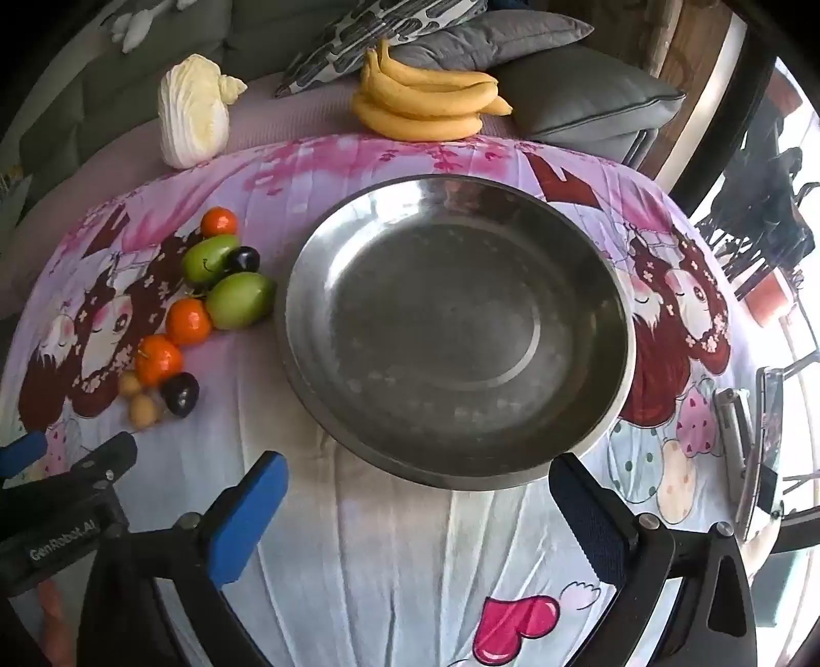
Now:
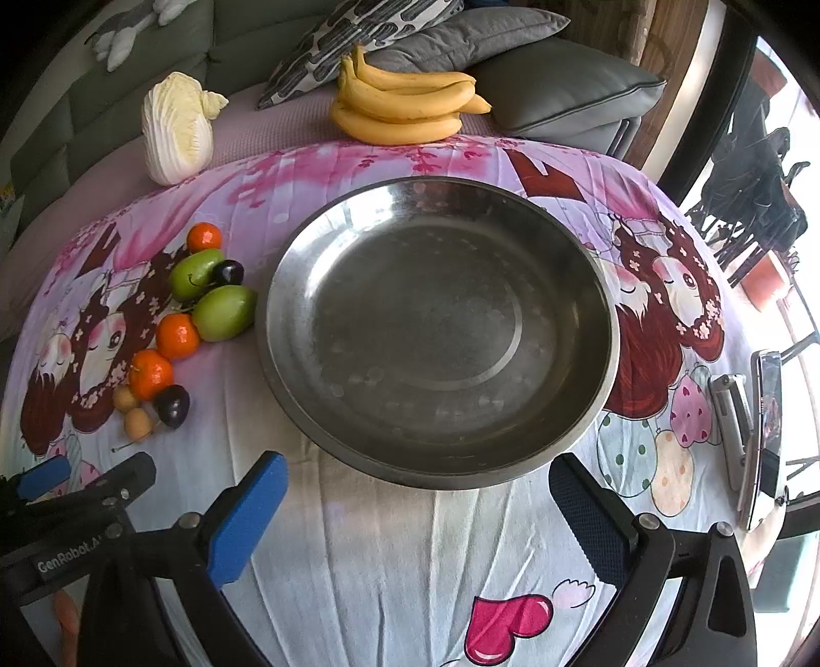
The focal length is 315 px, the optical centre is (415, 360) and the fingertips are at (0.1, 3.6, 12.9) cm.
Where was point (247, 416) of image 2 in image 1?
[261, 409]
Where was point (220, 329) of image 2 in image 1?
[234, 317]
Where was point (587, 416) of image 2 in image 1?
[603, 423]
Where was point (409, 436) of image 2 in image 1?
[429, 435]
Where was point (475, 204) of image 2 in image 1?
[498, 206]
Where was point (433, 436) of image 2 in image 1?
[453, 436]
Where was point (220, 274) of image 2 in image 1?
[235, 260]
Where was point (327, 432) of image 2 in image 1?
[345, 428]
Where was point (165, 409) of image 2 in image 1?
[173, 397]
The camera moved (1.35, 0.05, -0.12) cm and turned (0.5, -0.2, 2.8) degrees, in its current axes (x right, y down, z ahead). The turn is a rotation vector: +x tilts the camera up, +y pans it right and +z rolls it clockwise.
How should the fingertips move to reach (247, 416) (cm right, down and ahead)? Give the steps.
Match in image 1: (261, 409)
Lens distortion: too large to triangulate
Depth by eye ~ 17.7 cm
Right of the camera ~ -10.7 cm
Down from the camera ~ 3.6 cm
From the fingertips = (right, down, depth) - fingertips = (-10.7, 3.6, 17.7) - (0.1, 3.6, 12.9) = (-10.8, 0.0, 4.8) cm
Is that point where the fingertips would close? no
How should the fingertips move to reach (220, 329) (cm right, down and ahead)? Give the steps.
Match in image 1: (234, 317)
Lens distortion: too large to triangulate
Depth by eye ~ 18.6 cm
Right of the camera ~ -13.4 cm
Down from the camera ~ -2.1 cm
From the fingertips = (right, down, depth) - fingertips = (-13.4, -2.1, 18.6) - (0.1, 3.6, 12.9) = (-13.5, -5.7, 5.7) cm
Is that point where the fingertips would close? no
